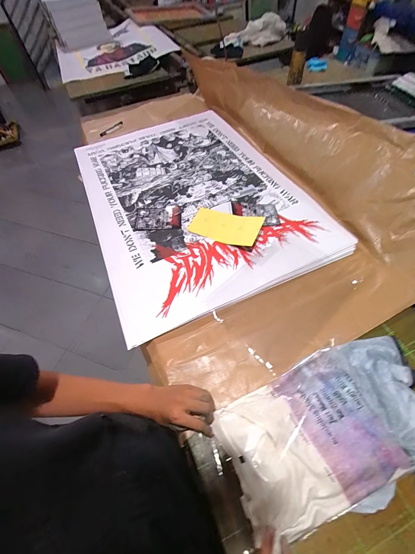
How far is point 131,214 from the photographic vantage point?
80.1 cm

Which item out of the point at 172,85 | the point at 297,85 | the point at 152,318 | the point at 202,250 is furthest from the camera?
the point at 172,85

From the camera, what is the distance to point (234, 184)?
0.86m

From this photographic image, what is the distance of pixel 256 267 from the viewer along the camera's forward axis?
0.67 metres

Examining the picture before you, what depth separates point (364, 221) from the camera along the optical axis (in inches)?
27.65

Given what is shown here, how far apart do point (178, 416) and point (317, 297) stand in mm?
421

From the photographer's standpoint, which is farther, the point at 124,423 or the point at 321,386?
the point at 321,386

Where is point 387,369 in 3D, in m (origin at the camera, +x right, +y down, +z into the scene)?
(0.362, 0.185, 0.507)

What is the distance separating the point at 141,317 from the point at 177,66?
1.52m

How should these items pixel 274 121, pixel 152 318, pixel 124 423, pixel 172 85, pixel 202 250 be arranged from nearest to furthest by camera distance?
1. pixel 124 423
2. pixel 152 318
3. pixel 202 250
4. pixel 274 121
5. pixel 172 85

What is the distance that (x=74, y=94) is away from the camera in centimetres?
151.5

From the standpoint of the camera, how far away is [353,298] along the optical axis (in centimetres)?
62.3

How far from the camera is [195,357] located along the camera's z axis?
22.32 inches

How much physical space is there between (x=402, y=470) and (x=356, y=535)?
0.13 metres

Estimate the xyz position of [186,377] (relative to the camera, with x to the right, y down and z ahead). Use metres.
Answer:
(-0.046, 0.216, 0.544)

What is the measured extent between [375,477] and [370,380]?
15.8 centimetres

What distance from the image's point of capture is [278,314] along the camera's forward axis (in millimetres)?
603

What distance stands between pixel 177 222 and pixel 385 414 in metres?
0.68

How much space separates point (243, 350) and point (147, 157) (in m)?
0.81

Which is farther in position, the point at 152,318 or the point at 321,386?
the point at 152,318

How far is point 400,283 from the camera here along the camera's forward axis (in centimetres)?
62.6

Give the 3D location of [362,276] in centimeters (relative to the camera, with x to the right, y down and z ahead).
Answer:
(40.0, -0.1, 64.9)

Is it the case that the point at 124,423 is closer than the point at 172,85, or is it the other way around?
the point at 124,423
